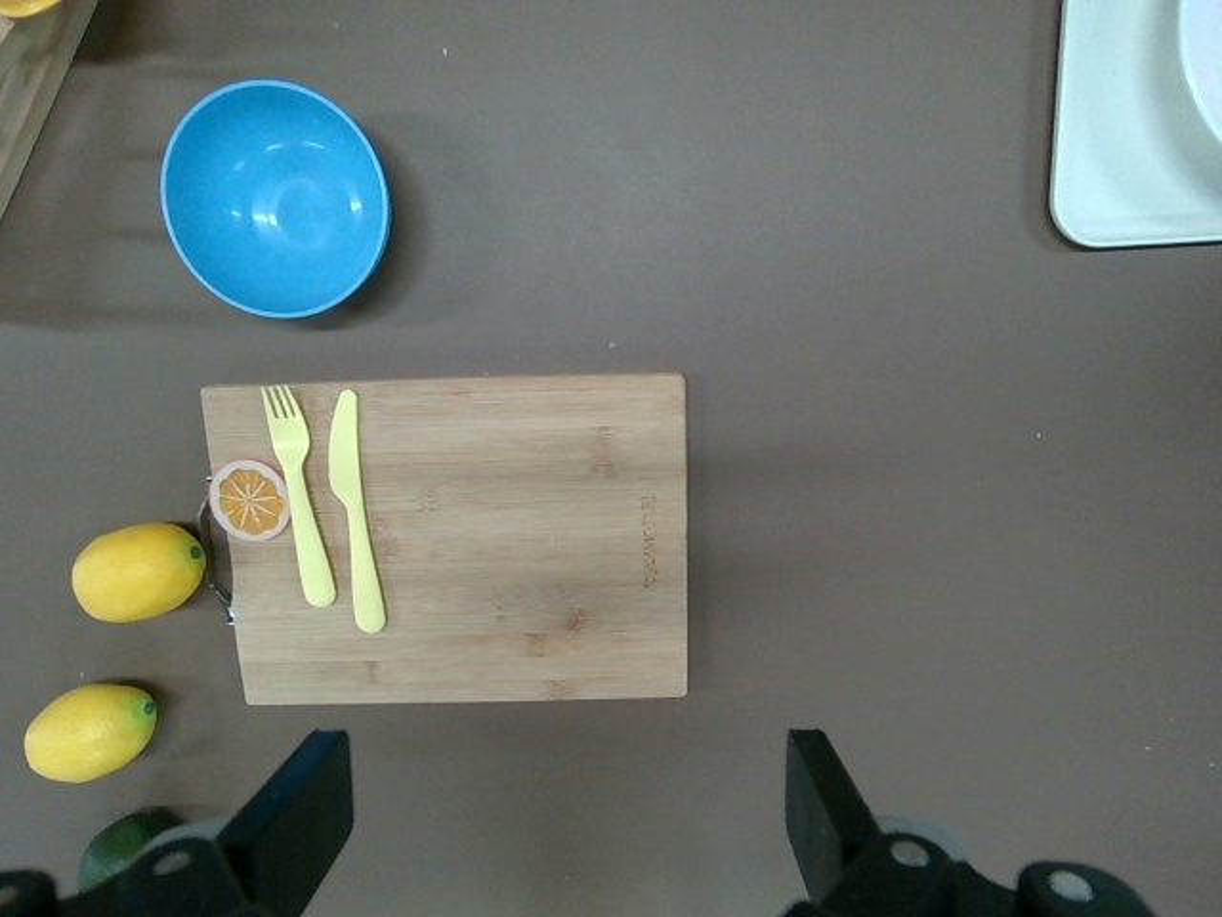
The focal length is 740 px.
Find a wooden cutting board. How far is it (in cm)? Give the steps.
Location: (457, 533)
Opposite edges: (205, 547), (686, 535)
Apparent span = √((686 - 205)² + (547 - 535)²) = 481 px
Real span ≈ 34.6 cm
Depth = focal length × real span / apparent span = 740 × 34.6 / 481 = 53.2 cm
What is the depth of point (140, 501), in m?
0.527
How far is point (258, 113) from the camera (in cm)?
43.9
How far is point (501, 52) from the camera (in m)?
0.469
